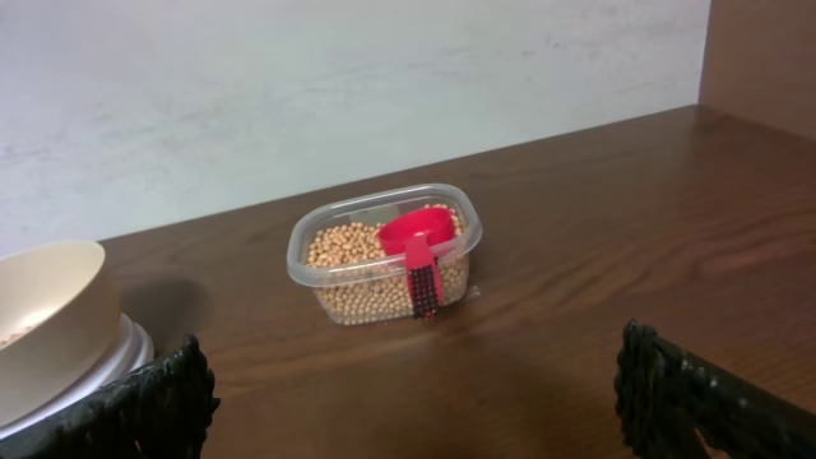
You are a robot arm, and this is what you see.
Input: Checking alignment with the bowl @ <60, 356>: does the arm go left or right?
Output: Left
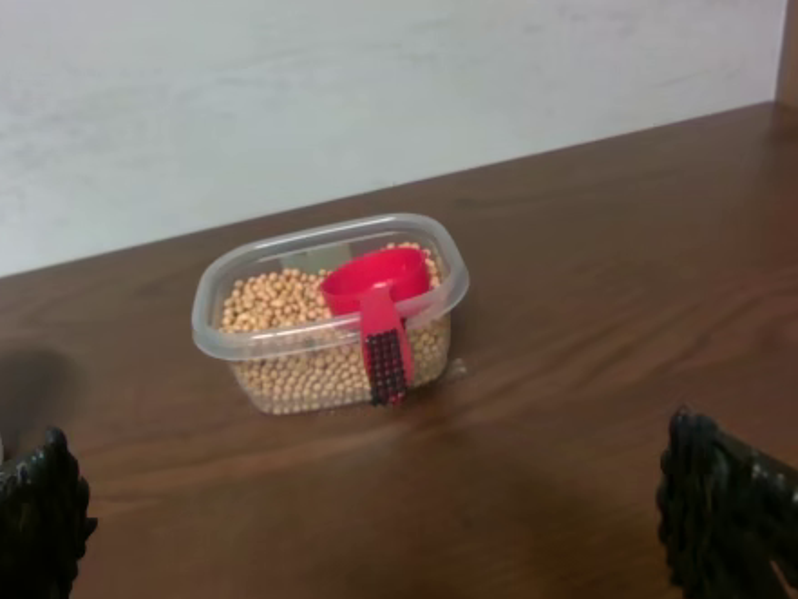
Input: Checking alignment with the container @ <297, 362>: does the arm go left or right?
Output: Left
